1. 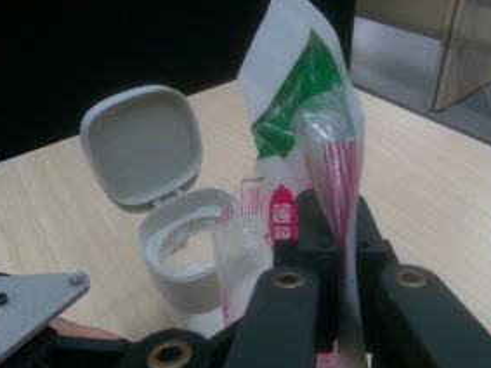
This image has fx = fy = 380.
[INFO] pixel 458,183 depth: 0.41 m
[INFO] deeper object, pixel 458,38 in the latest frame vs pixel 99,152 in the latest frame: pixel 458,38 in the latest frame
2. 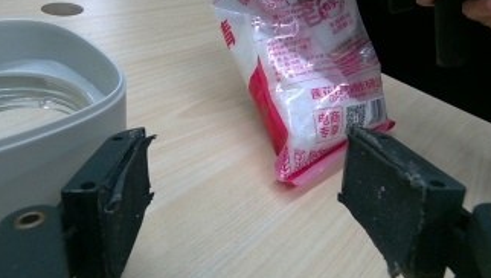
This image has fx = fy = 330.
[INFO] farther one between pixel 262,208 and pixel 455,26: pixel 455,26
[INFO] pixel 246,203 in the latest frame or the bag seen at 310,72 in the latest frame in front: pixel 246,203 in the latest frame
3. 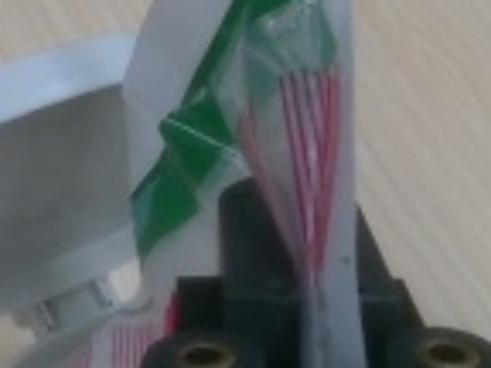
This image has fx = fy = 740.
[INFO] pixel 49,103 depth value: 0.12 m
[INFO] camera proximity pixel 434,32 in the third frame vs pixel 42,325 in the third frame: pixel 42,325 in the third frame
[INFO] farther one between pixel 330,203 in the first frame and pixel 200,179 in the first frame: pixel 200,179 in the first frame
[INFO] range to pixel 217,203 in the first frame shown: 0.28 m
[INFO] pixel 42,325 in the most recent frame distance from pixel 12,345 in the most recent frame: 0.10 m
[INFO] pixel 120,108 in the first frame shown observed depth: 0.24 m
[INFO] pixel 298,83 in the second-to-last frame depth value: 0.25 m
